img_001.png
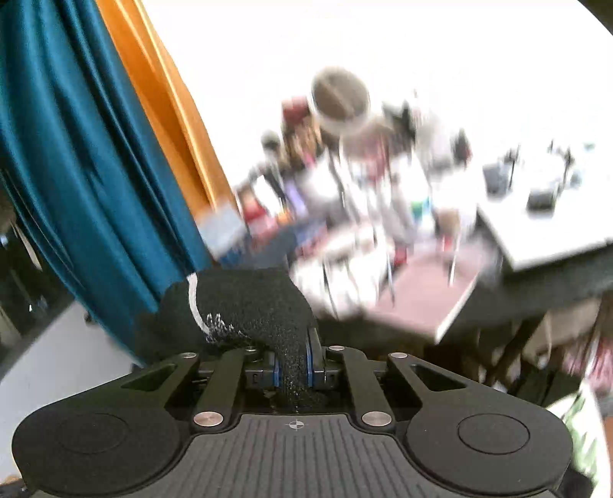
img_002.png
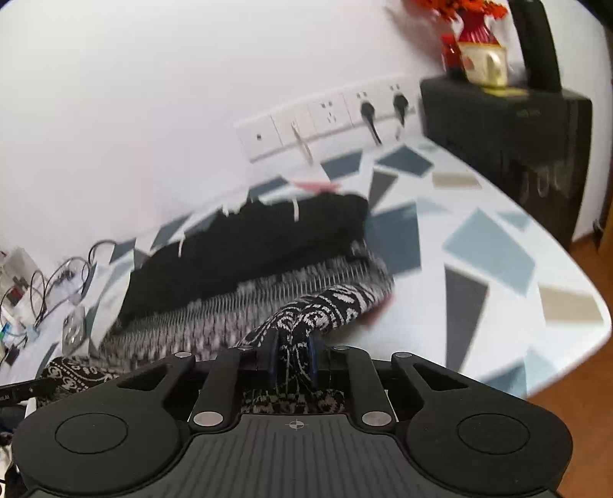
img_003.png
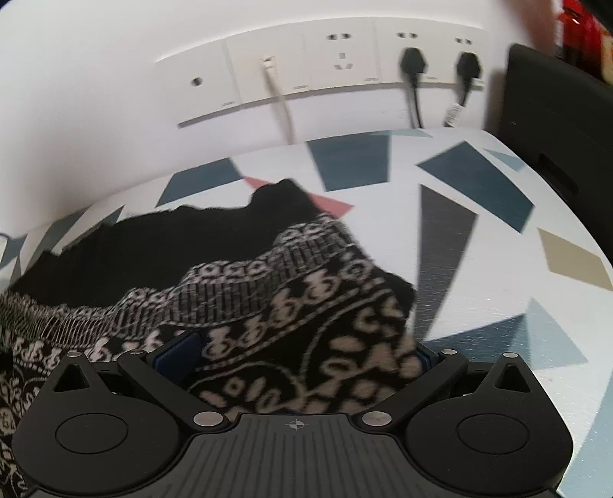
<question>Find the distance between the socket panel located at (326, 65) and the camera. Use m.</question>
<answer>I'd estimate 0.272 m.</answer>
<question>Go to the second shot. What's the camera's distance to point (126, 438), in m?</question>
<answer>0.045 m or so.</answer>
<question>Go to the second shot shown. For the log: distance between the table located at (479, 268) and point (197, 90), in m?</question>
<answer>It comes to 0.631 m.</answer>
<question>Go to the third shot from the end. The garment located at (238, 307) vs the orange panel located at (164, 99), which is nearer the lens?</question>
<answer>Looks like the garment.</answer>
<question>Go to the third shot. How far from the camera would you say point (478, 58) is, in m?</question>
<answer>About 0.239 m from the camera.</answer>
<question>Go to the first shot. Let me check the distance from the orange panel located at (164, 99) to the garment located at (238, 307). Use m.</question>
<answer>0.933 m or so.</answer>
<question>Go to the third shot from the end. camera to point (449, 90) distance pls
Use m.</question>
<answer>Close to 0.671 m.</answer>
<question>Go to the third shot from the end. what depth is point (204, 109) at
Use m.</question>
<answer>Roughly 0.903 m from the viewpoint.</answer>
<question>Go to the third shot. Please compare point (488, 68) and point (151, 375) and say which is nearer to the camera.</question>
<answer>Point (151, 375) is the nearer one.</answer>
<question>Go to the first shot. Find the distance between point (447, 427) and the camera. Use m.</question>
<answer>Roughly 0.049 m from the viewpoint.</answer>
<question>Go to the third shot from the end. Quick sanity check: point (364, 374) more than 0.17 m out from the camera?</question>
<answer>No.</answer>
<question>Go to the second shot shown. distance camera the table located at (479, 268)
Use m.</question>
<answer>It's roughly 0.290 m from the lens.</answer>
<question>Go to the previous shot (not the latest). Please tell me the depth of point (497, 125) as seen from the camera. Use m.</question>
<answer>It's roughly 0.328 m from the lens.</answer>
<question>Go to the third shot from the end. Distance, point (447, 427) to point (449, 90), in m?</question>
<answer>Best guess: 0.971 m.</answer>
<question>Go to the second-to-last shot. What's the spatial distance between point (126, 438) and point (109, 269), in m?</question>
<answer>About 0.792 m apart.</answer>
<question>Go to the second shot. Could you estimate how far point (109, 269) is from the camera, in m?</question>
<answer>It's about 0.681 m away.</answer>
